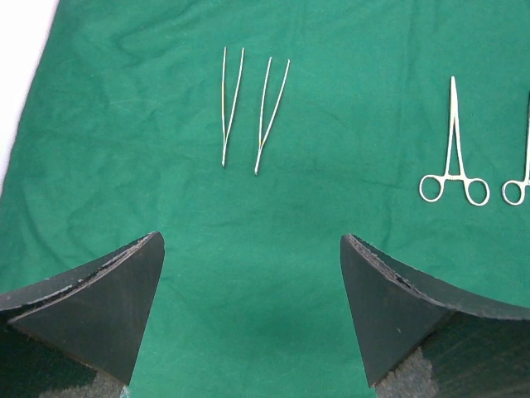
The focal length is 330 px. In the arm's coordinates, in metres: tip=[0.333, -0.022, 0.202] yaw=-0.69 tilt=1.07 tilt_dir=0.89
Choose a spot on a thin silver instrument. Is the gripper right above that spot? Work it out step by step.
Thin silver instrument: at (455, 120)
Spot straight below the gripper: (266, 254)
Error right in the image ≈ 0.200 m
Error up in the image ≈ 0.139 m
Image right, in the arm's axes = (cos(yaw), sin(yaw)) = (cos(-0.69), sin(-0.69)) = (0.771, -0.637)
Image up, in the arm's axes = (-sin(yaw), cos(yaw)) = (0.637, 0.771)
Move = error right · image right + error up · image up = 0.200 · (0.771, -0.637) + 0.139 · (0.637, 0.771) = (0.243, -0.020) m
New position = tip + move = (0.333, -0.022) + (0.243, -0.020) = (0.576, -0.042) m
Distance to move = √(0.243² + (-0.020)²) = 0.244 m
Lined up (within 0.02 m)? 0.244 ≥ 0.02, so no
